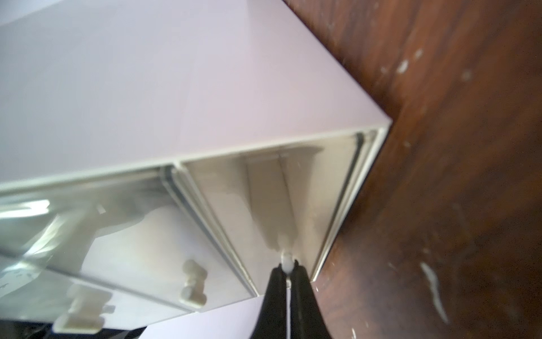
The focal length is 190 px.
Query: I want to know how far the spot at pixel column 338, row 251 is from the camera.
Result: Looks like 0.12 m.
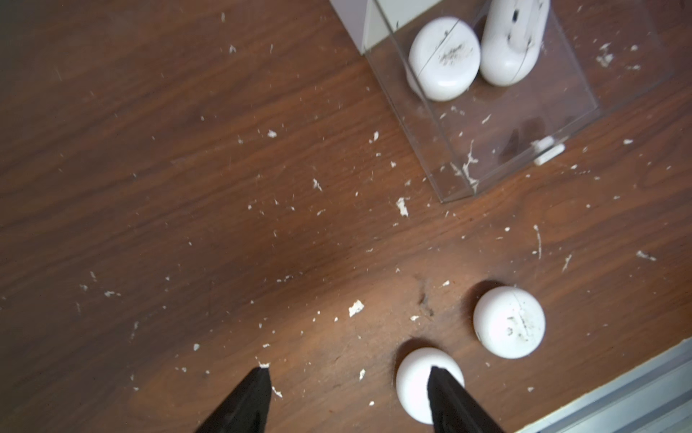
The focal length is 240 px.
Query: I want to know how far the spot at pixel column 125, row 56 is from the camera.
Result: Looks like 0.18 m.
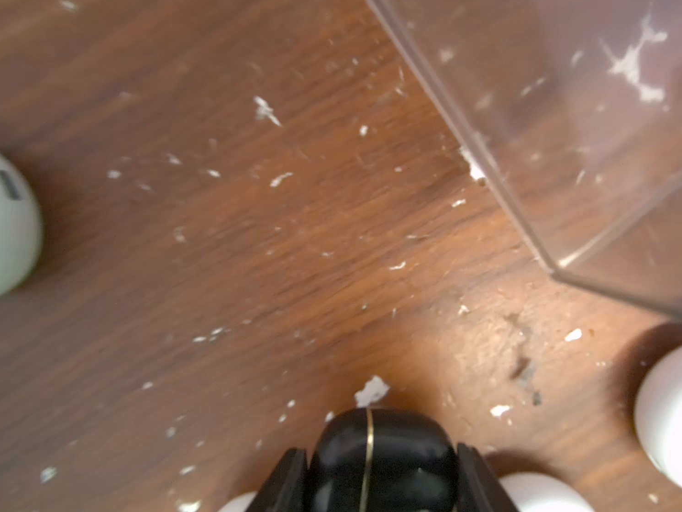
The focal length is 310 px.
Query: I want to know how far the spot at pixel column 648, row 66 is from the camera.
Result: Looks like 0.09 m.
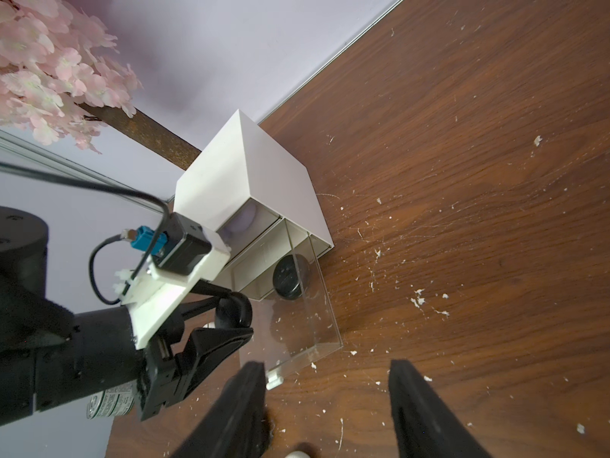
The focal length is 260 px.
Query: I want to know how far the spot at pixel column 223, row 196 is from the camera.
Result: Looks like 0.30 m.
